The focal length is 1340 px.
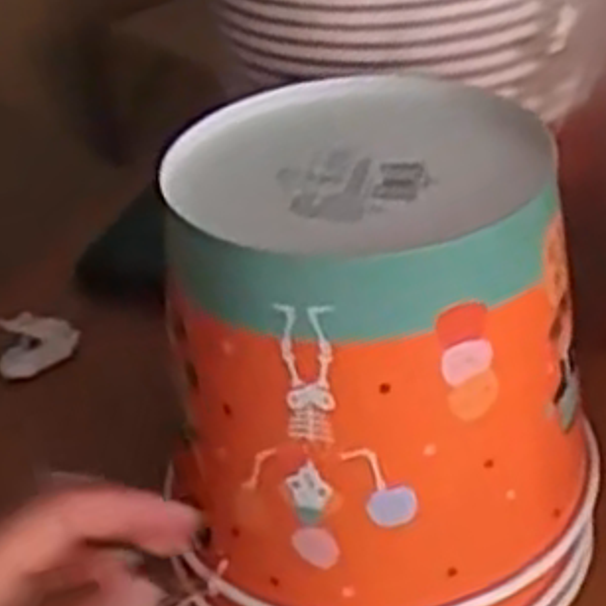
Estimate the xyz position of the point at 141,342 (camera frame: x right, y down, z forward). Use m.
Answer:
(-0.080, 0.020, 0.672)

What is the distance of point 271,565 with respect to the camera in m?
0.451

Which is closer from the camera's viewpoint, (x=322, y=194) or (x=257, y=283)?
(x=257, y=283)

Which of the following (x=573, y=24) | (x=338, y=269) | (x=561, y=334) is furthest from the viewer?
(x=573, y=24)

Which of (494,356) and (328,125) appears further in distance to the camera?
(328,125)

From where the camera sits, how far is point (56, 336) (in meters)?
0.663

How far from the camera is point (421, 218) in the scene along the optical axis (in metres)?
0.427

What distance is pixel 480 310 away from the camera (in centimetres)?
40.6

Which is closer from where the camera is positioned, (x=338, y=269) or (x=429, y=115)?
(x=338, y=269)

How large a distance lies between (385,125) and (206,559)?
162 mm

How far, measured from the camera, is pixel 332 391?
0.407 m

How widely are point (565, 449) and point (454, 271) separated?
101mm

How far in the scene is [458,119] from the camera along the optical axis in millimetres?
450

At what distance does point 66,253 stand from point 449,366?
1.351 ft

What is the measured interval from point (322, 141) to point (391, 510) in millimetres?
131

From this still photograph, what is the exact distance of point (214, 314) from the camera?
0.419 metres

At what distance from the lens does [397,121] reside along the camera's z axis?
1.516 feet

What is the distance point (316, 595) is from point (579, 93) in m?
0.229

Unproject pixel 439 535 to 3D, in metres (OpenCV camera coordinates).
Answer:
(0.044, 0.076, 0.434)

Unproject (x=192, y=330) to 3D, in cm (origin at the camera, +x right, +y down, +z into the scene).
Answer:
(-3.5, 0.9, 42.9)

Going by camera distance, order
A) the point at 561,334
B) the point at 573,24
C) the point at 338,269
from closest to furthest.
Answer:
1. the point at 338,269
2. the point at 561,334
3. the point at 573,24

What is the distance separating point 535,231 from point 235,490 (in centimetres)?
13.0

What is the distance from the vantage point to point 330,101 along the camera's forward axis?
0.487 m
